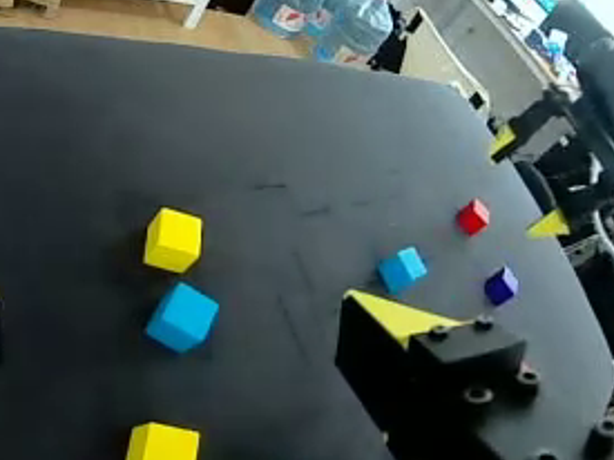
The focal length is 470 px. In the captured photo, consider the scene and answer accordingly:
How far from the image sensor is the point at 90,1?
4.757ft

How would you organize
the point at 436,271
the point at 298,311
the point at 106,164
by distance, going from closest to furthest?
1. the point at 106,164
2. the point at 298,311
3. the point at 436,271

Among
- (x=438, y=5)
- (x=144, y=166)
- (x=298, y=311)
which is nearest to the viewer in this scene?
(x=144, y=166)

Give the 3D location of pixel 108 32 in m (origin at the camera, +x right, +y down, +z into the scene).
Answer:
(-0.682, -0.688, 1.430)

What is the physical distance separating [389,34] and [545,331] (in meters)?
1.602

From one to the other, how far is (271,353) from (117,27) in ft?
5.009

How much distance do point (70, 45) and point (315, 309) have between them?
1.038ft

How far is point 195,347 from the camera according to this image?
0.991 ft

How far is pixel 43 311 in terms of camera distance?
0.809ft

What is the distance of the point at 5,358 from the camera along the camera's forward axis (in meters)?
0.219

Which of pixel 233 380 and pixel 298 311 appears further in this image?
pixel 298 311

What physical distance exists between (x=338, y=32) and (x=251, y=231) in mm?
1859

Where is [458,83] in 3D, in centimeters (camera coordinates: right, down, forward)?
(51.6, -43.9, 143.6)

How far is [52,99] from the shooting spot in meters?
0.319

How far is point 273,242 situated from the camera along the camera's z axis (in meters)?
0.393

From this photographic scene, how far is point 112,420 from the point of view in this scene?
0.801 feet

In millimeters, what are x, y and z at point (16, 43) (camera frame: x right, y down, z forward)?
(-244, -155, 321)

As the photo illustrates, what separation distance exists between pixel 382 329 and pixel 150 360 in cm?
21.6

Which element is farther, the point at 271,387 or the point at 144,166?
the point at 144,166

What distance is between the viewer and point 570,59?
2.318 meters

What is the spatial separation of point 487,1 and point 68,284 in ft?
7.982

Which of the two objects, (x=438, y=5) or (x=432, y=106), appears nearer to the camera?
(x=432, y=106)

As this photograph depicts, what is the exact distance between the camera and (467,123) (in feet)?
2.807
